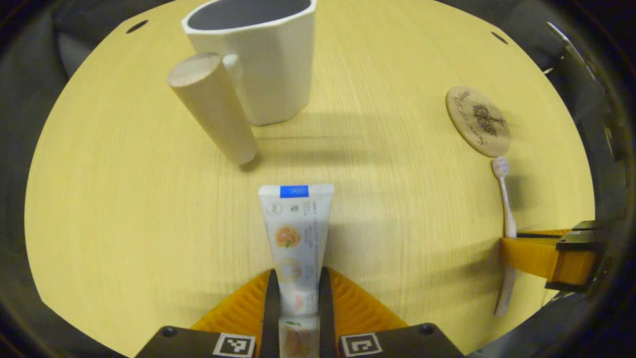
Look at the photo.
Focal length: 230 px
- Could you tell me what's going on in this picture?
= On a light wood-grain table, one gripper holds a white tube while another reaches a pale toothbrush, with a white mug with a wooden handle and a round wooden disc nearby.
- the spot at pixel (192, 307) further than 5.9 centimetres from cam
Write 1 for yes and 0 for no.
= 1
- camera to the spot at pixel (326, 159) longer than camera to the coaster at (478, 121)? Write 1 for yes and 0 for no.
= 0
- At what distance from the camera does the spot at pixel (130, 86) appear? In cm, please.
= 20.3
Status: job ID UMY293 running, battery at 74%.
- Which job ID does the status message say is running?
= The job ID is UMY293.
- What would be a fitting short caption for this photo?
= Robot grippers handling bathroom items
